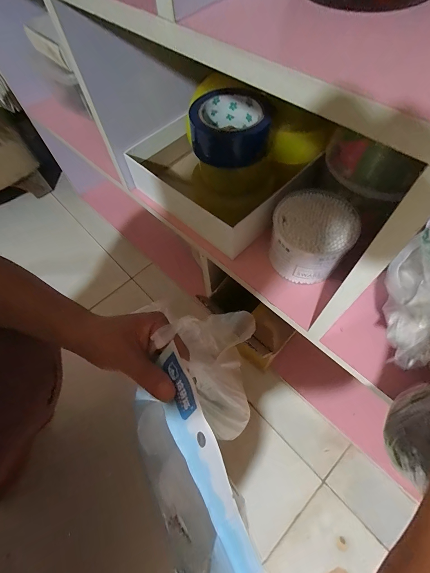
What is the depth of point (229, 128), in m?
0.35
